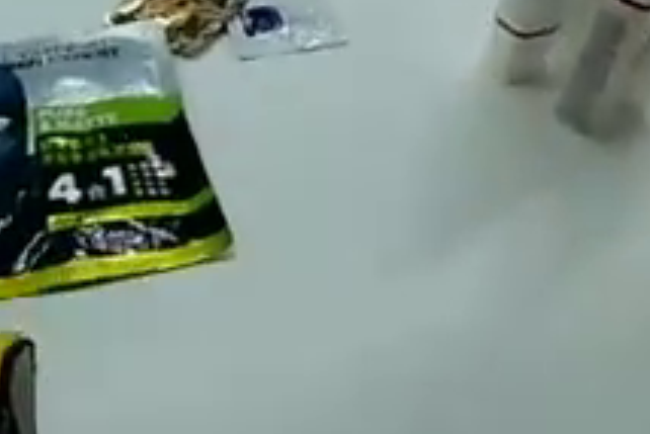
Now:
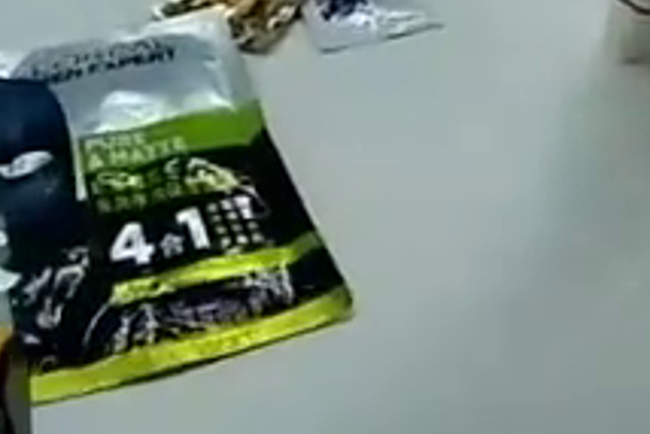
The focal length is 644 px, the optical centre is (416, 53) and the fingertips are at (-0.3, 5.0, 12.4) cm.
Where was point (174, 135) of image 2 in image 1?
[109, 111]
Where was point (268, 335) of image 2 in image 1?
[165, 263]
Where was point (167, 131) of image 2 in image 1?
[104, 108]
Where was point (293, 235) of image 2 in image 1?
[193, 192]
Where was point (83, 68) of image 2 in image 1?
[43, 59]
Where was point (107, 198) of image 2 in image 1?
[51, 155]
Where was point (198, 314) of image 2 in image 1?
[110, 242]
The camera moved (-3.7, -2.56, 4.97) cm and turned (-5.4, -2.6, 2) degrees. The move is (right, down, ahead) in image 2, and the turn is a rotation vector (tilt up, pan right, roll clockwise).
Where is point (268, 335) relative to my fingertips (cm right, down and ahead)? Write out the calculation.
Match in image 1: (165, 263)
Lens distortion: large, but it mostly cancels out here
With the camera's turn undone = (165, 263) rotated by (5.4, 2.6, -2) degrees = (210, 203)
Shift in y = 203 − 335 = -132 px
Pixels from centre = 203 − 53 = 150 px
Depth = (focal length × move down − pixels from centre × move ahead) / shift = (644 × (-2.56) − 150 × 4.97) / (-132) = (-1648.64 − 745.5) / (-132) = -2394.14 / (-132) = 18.1 cm
Right of the camera ≈ -4.6 cm
Down from the camera ≈ 8.7 cm
Offset = (right, down, depth) − fingertips = (-4.6, 8.7, 18.1) − (-0.3, 5.0, 12.4) = (-4.3, 3.7, 5.7) cm
Between the fingers? no
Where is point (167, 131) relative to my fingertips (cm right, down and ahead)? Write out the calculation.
Match in image 1: (104, 108)
Lens distortion: large, but it mostly cancels out here
With the camera's turn undone = (104, 108) rotated by (5.4, 2.6, -2) degrees = (142, 57)
Shift in y = 57 − 131 = -74 px
Pixels from centre = 57 − 53 = 4 px
Depth = (focal length × move down − pixels from centre × move ahead) / shift = (644 × (-2.56) − 4 × 4.97) / (-74) = (-1648.64 − 19.88) / (-74) = -1668.52 / (-74) = 22.5 cm
Right of the camera ≈ -9.3 cm
Down from the camera ≈ 2.9 cm
Offset = (right, down, depth) − fingertips = (-9.3, 2.9, 22.5) − (-0.3, 5.0, 12.4) = (-9.0, -2.1, 10.1) cm
Between the fingers? no
